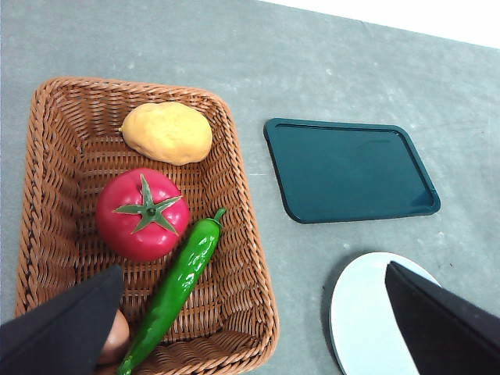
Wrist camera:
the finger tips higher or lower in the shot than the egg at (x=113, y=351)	higher
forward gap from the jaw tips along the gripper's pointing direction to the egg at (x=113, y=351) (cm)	10.5
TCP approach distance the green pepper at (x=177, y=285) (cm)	16.3
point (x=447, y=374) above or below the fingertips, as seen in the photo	below
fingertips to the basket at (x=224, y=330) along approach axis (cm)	16.4
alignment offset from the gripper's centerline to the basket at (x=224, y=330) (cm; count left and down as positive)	[3.1, 17.4]
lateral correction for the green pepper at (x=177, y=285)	left
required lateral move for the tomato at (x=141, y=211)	left
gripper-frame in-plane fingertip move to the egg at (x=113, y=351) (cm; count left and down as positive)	[10.9, 14.0]
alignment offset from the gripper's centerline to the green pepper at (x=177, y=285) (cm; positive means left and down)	[7.1, 12.3]
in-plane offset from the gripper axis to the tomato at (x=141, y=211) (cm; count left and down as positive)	[9.5, 5.0]
